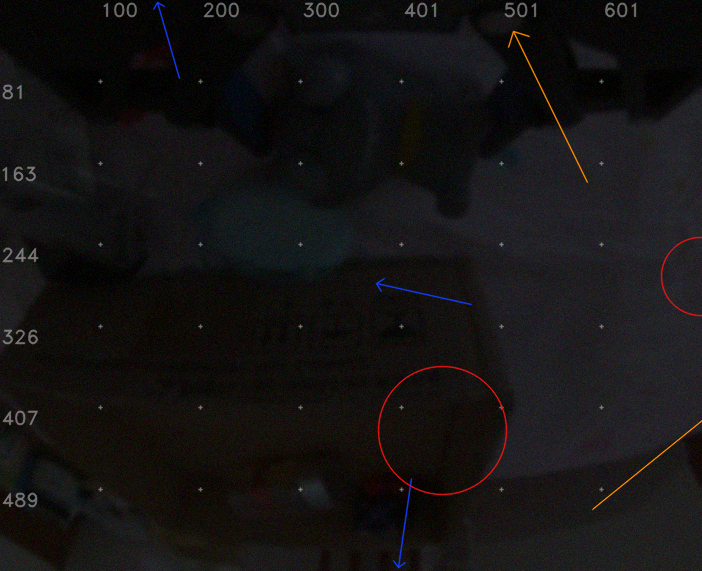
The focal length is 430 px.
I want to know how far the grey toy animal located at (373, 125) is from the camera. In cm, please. about 11.6 centimetres
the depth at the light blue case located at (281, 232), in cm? about 16.5 centimetres
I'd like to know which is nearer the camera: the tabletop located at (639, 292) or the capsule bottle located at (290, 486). the tabletop
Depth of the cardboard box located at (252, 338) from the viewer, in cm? about 16.8 centimetres
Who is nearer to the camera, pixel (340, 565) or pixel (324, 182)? pixel (324, 182)
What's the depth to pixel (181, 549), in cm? about 44.3 centimetres
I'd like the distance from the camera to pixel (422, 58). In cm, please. about 13.6 centimetres
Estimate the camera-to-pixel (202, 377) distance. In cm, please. about 15.5 centimetres
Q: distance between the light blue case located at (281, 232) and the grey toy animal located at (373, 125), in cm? about 6.4 centimetres
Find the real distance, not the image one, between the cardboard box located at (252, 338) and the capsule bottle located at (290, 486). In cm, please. about 16.7 centimetres
